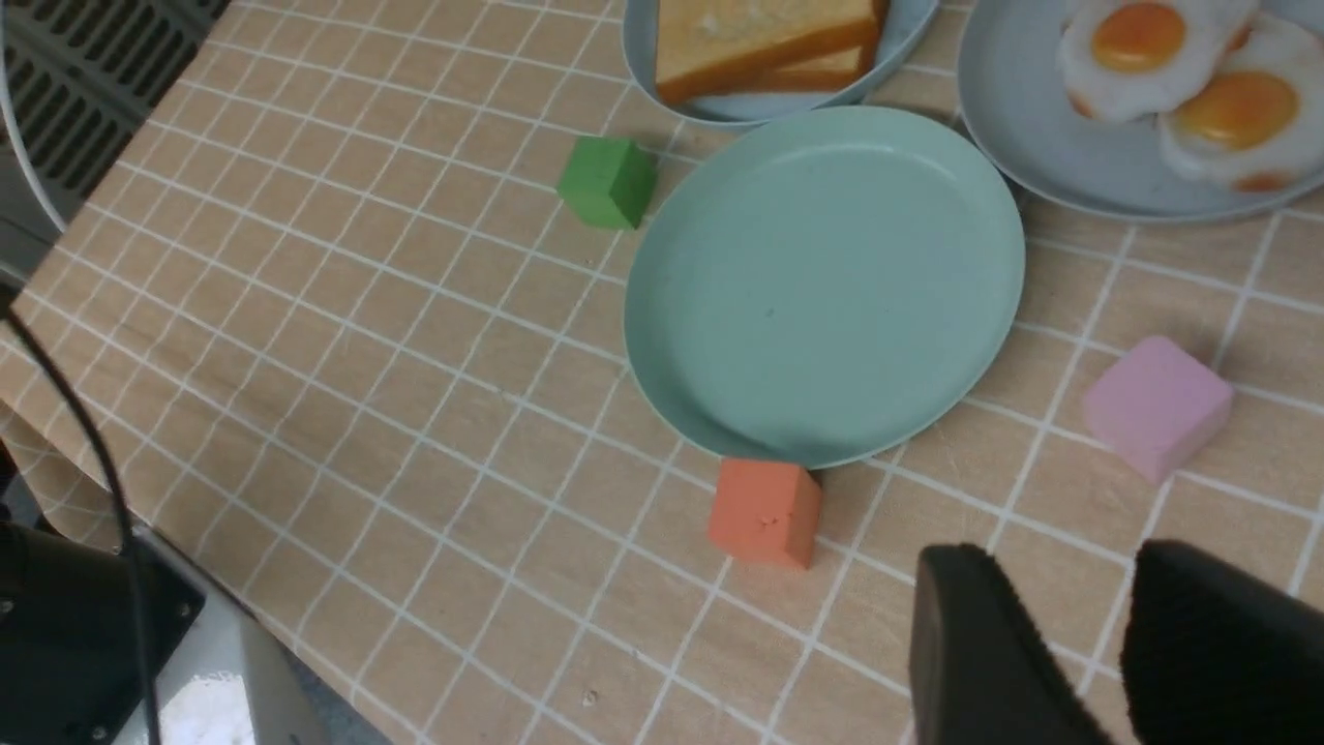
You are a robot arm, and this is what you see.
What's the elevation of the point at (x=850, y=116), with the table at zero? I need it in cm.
1.7
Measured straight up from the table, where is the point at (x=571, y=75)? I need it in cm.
0.0
